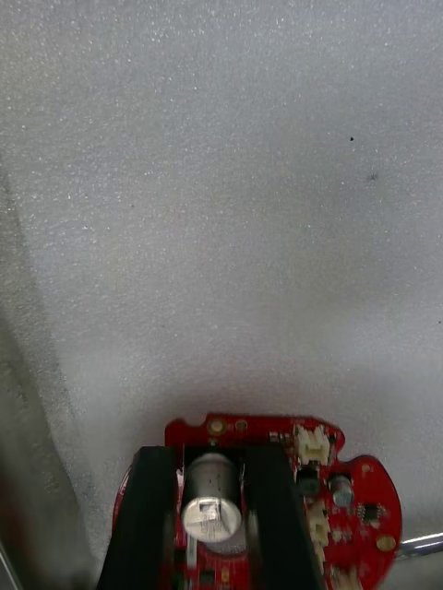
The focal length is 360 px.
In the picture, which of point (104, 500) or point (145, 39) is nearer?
point (145, 39)

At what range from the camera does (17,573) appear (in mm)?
110

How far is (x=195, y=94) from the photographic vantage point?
0.289ft

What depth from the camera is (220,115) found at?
0.297 ft

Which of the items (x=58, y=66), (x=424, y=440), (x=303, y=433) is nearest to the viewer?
(x=58, y=66)

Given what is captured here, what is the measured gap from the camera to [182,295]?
105 millimetres

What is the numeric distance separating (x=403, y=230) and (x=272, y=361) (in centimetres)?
5.6

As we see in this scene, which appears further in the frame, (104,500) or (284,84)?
(104,500)

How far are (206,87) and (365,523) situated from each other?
0.135 meters

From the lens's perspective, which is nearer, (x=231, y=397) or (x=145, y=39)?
(x=145, y=39)

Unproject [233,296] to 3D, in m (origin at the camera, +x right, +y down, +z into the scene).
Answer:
(0.006, 0.003, 0.107)

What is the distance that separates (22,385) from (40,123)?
0.072 meters

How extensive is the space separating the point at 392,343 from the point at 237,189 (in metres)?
0.073

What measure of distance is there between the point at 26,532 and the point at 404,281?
0.142 meters

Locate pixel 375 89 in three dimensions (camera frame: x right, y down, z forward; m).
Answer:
(0.042, -0.051, 0.093)

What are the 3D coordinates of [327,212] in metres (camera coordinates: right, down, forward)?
(0.032, -0.021, 0.102)

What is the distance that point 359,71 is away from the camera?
0.091 m

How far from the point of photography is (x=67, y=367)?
0.354 ft

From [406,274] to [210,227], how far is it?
0.063 m

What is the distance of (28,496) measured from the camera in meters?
0.112

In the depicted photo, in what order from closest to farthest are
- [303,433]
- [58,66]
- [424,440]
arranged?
[58,66]
[303,433]
[424,440]

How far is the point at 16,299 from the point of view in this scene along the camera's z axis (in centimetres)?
9.9

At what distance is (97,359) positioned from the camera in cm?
10.8
